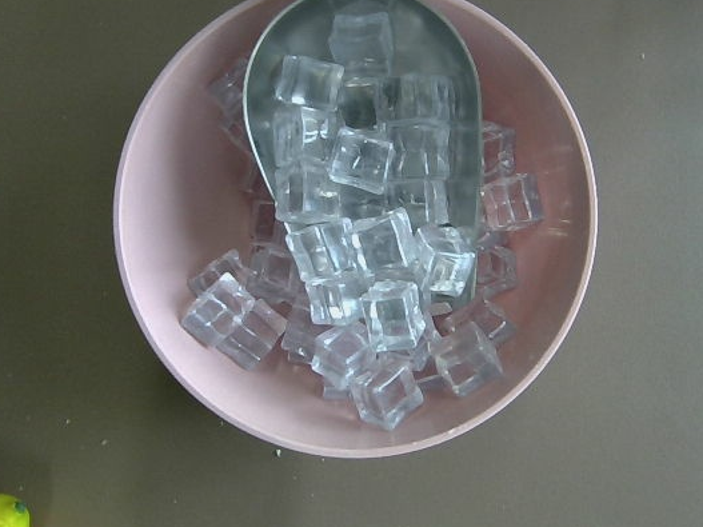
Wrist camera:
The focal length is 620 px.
**Question:** Point to the pink ice bowl.
**Answer:** <154, 194>

**Question:** Is the spot at pixel <140, 171> nearer to the camera than the spot at pixel <35, 323>, or the other way round?
**Answer:** the spot at pixel <140, 171>

